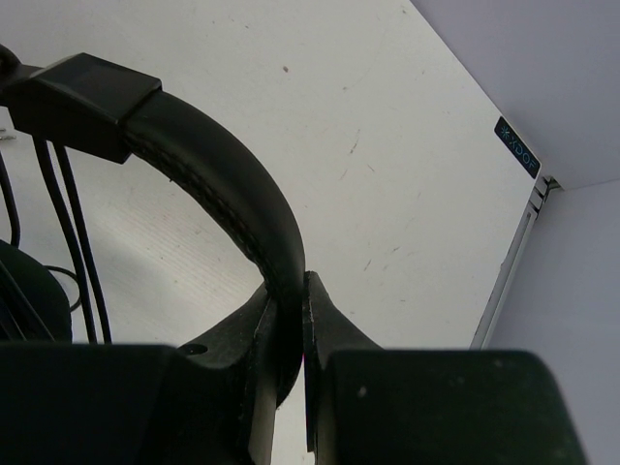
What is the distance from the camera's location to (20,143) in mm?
291

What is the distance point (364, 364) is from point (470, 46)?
589mm

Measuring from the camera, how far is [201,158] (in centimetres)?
8.8

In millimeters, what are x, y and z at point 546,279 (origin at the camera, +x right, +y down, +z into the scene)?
(339, 59, 539)

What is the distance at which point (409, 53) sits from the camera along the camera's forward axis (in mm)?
486

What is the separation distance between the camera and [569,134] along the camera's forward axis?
540 millimetres

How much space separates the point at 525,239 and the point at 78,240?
59.5 centimetres

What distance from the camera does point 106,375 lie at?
0.032 meters

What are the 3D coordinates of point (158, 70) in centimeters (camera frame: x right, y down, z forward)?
(-13.8, -15.3, 34.3)

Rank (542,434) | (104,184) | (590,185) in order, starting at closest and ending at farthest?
(542,434) → (104,184) → (590,185)

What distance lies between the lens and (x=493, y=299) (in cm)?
53.4

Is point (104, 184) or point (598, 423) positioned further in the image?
point (598, 423)

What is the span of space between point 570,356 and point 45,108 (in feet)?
1.809

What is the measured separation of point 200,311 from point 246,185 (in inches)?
10.59

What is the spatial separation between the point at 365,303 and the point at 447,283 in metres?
0.127

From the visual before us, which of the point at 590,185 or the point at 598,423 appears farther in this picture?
the point at 590,185

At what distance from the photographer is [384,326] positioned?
428mm

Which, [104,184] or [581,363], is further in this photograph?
[581,363]

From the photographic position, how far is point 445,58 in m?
0.516

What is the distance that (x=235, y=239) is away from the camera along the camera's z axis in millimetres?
97

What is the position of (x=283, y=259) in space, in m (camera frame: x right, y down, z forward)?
(-0.007, 0.006, 0.103)

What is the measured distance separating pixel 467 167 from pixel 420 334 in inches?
9.29

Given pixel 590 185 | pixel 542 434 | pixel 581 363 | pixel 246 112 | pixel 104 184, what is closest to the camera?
pixel 542 434
